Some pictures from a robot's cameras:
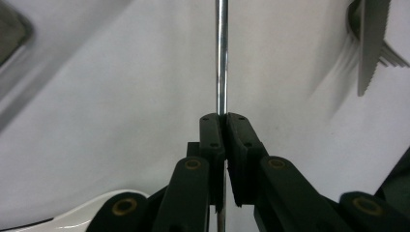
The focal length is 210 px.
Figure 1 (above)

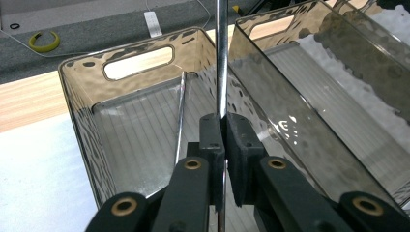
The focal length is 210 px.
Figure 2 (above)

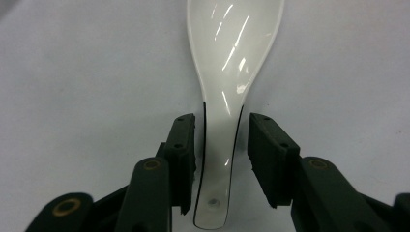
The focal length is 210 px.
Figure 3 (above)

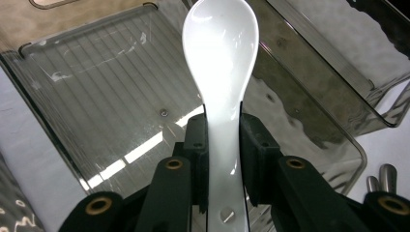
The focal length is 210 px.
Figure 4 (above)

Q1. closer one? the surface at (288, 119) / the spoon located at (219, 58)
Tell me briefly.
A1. It looks like the spoon located at (219, 58) is nearer.

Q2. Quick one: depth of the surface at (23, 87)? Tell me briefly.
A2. 180 mm.

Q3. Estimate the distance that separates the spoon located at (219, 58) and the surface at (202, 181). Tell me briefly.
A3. Straight line: 49 mm.

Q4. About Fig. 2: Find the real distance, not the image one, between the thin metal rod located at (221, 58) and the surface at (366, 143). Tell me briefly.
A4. That's roughly 286 mm.

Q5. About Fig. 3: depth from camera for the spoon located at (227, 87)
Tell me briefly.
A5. Depth: 90 mm.

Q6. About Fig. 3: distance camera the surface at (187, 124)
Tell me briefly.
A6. Around 84 mm.

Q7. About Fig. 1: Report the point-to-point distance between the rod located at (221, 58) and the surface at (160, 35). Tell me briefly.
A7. About 67 mm apart.

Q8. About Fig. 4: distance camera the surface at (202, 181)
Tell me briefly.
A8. Depth: 76 mm.

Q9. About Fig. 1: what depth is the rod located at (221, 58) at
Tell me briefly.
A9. 89 mm or so.

